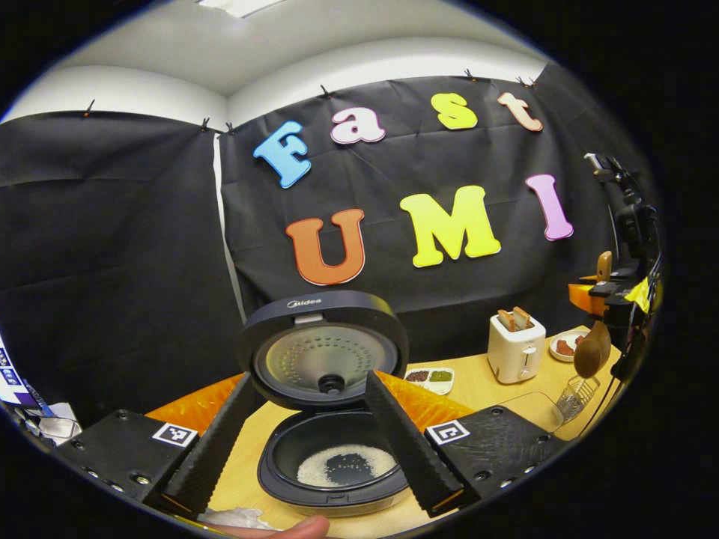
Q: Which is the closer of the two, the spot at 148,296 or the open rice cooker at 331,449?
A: The open rice cooker at 331,449.
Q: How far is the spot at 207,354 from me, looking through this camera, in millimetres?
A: About 726 millimetres.
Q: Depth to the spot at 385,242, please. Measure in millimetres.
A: About 811 millimetres.
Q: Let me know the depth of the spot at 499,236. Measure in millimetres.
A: About 709 millimetres.
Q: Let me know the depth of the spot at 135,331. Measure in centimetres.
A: About 48.4 centimetres.
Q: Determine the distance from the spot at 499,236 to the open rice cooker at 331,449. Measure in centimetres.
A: About 80.5 centimetres.
